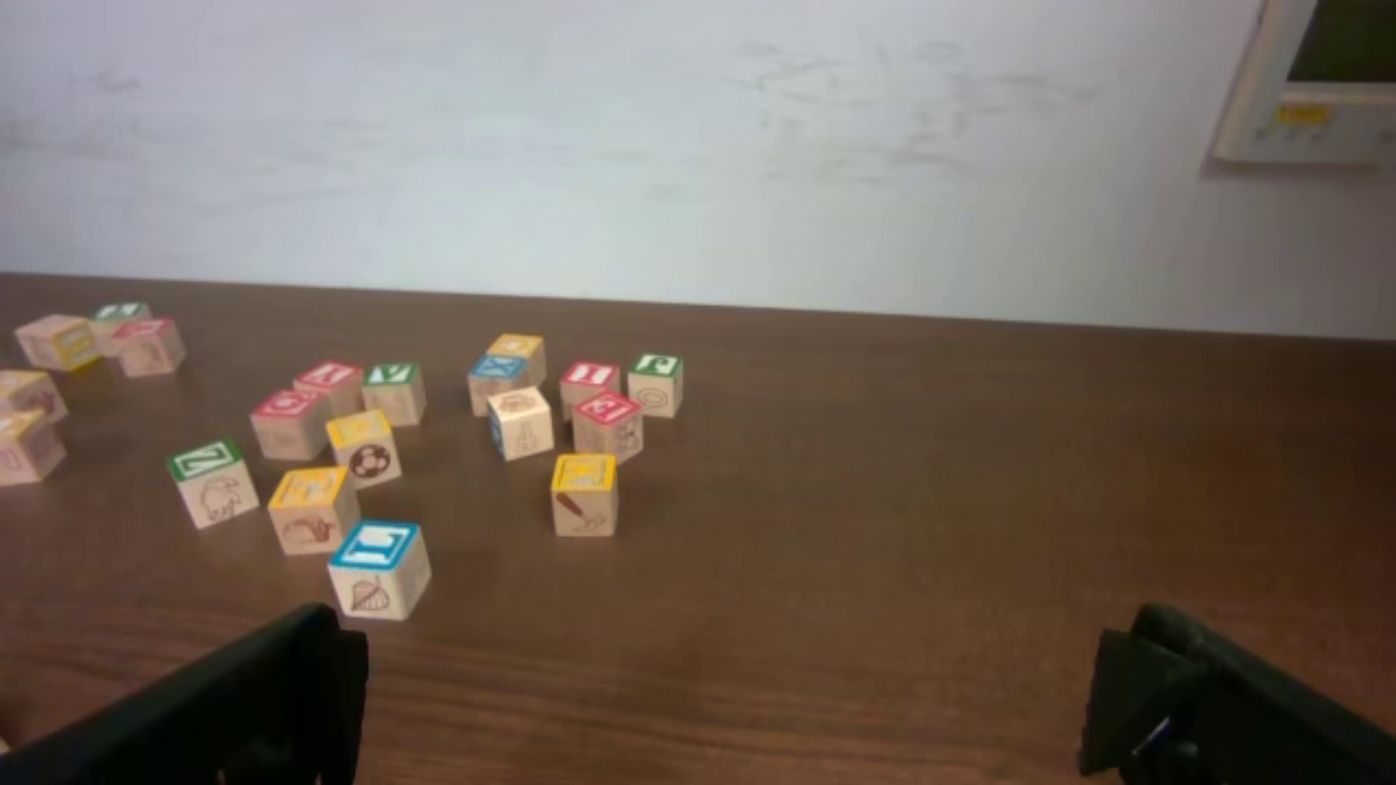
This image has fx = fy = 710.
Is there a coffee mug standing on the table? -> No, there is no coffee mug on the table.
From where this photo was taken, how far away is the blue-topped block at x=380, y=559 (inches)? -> 12.1
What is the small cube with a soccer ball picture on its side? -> A toy alphabet block
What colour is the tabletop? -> Dark brown
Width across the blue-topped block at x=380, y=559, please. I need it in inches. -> 1.7
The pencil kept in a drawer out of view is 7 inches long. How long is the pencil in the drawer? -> 7 inches
